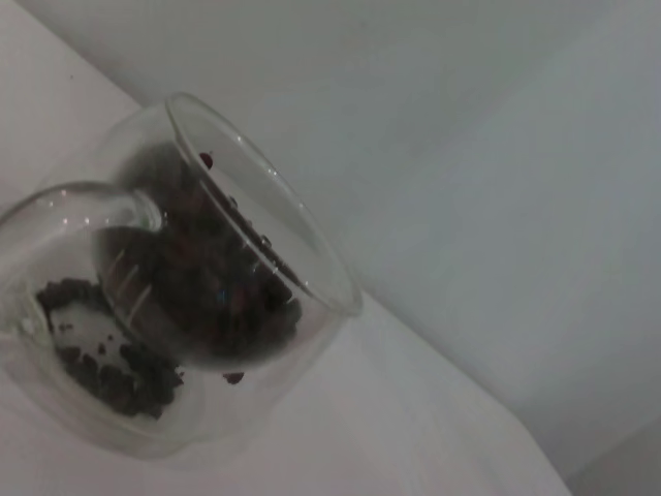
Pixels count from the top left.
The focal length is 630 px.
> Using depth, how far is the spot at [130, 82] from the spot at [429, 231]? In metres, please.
0.308 m
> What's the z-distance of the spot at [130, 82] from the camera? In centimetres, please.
42.9 cm
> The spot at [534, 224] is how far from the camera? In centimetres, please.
63.6 cm
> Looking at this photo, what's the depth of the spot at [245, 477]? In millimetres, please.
283 mm
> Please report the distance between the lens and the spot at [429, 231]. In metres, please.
0.607 m
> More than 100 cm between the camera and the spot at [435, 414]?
No
